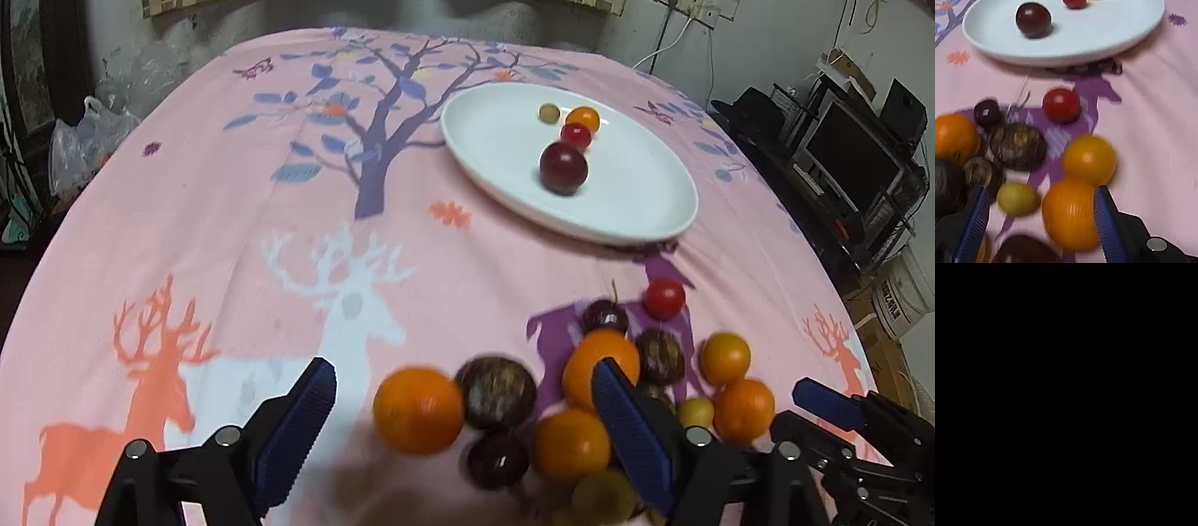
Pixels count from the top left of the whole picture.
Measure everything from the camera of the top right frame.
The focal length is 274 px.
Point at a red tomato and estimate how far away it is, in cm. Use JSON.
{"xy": [1061, 105], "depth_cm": 22.2}
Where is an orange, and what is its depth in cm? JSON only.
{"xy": [1070, 214], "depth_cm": 14.2}
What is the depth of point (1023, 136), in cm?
20.7
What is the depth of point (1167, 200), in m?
0.168
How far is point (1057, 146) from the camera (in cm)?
21.9
